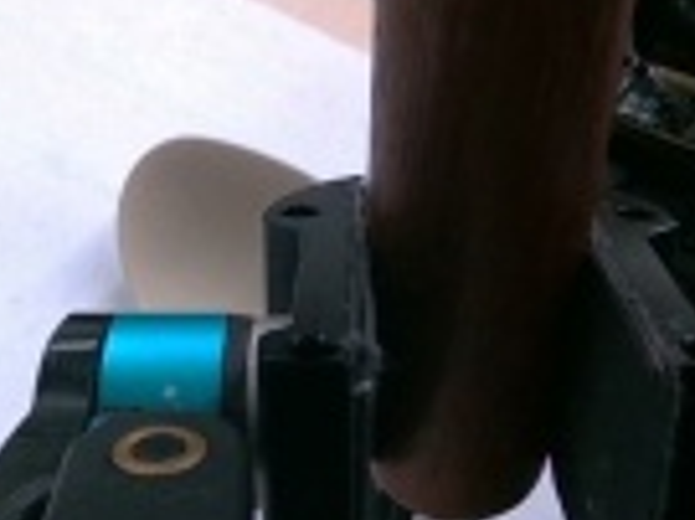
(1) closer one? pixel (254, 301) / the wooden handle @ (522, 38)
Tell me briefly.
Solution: The wooden handle @ (522, 38) is closest.
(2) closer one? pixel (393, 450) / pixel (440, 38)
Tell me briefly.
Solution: Pixel (440, 38) is closest.
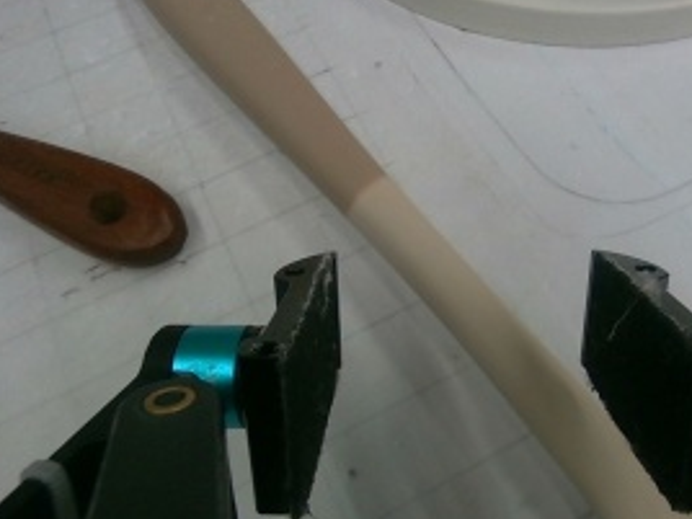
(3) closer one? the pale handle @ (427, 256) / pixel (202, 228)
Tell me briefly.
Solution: The pale handle @ (427, 256) is closest.
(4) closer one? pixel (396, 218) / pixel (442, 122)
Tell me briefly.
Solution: Pixel (396, 218) is closest.
